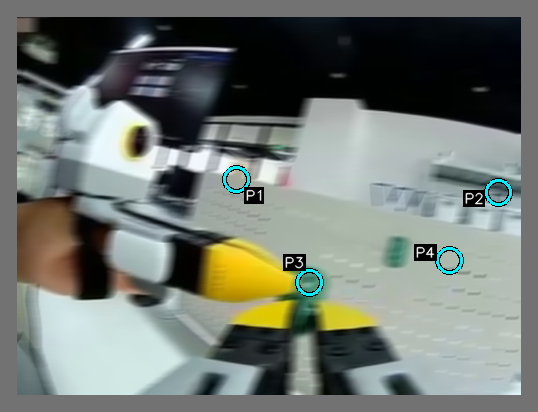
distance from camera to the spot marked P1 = 19.5 inches
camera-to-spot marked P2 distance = 73.1 inches
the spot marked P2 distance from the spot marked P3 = 120.1 inches
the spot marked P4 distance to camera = 10.2 inches
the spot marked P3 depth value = 5.0 inches
